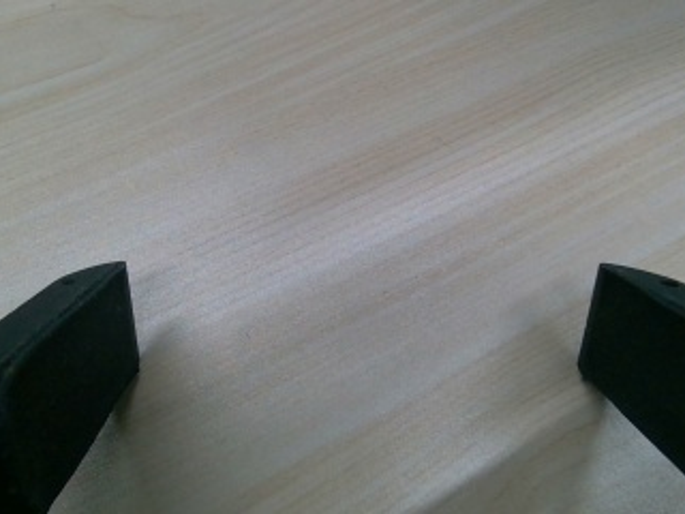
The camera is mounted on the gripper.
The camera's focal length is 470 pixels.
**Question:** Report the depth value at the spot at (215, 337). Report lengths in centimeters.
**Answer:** ~9.9 centimeters

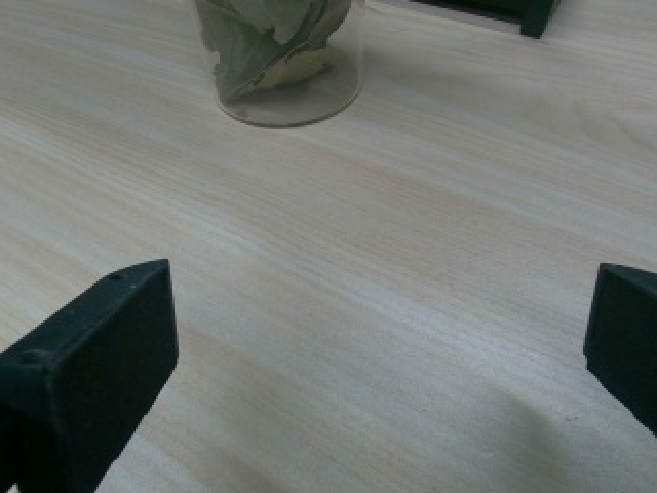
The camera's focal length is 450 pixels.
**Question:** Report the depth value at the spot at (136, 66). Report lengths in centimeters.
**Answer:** ~21.0 centimeters

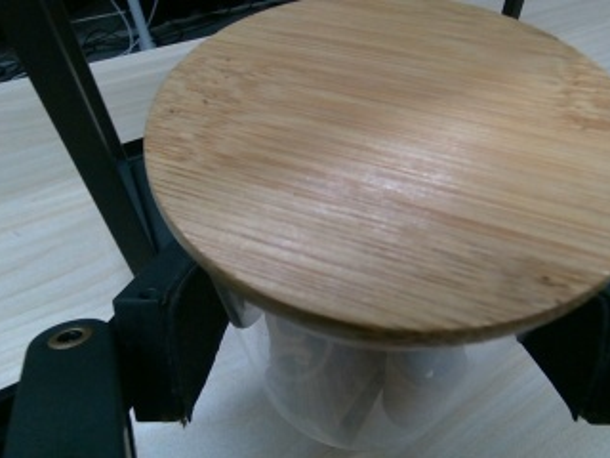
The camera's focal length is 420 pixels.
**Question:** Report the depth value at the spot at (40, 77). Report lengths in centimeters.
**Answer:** ~11.2 centimeters

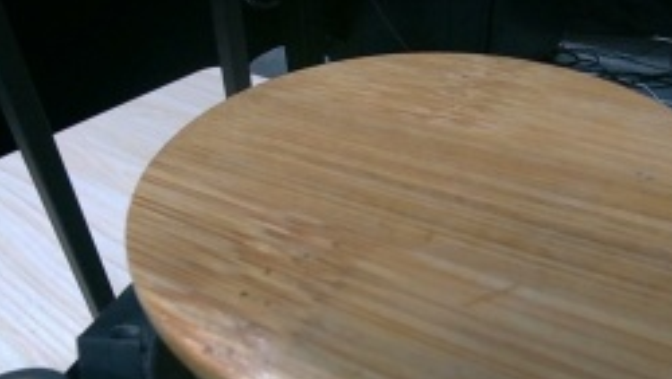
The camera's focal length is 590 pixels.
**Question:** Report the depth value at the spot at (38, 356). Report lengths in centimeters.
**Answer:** ~30.1 centimeters

